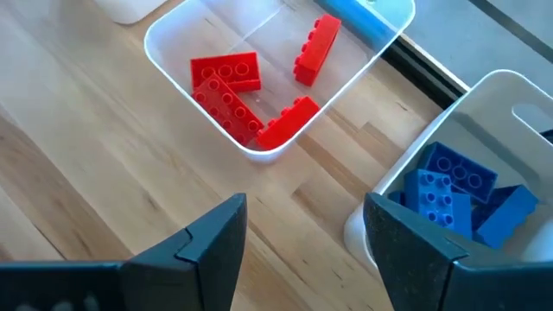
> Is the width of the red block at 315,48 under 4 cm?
Yes.
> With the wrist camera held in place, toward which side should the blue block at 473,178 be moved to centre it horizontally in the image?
left
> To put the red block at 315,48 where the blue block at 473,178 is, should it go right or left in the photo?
right
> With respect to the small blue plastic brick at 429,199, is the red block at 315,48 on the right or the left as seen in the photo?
left
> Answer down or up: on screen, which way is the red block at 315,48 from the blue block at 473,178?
up
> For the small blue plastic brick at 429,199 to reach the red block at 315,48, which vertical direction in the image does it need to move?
up
